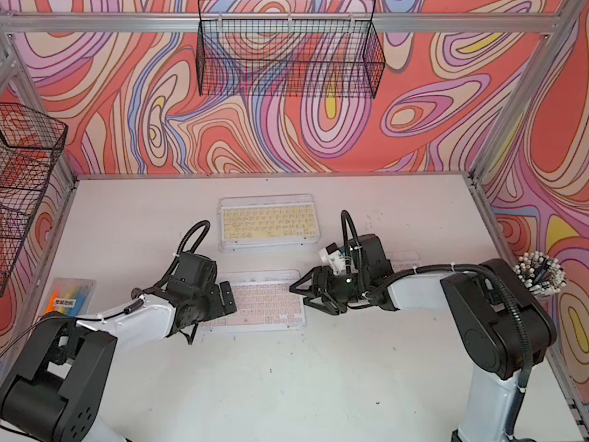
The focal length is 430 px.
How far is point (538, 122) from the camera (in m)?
1.023
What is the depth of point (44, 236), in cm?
113.9
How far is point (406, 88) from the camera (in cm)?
105.1
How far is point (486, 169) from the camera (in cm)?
122.1
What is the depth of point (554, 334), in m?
0.532
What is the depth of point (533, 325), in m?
0.528
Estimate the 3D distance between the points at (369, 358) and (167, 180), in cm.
72.7
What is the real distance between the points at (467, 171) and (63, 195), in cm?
118.4
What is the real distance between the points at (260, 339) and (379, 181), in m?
0.600
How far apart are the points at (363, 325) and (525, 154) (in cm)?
59.1
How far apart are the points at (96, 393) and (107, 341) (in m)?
0.060
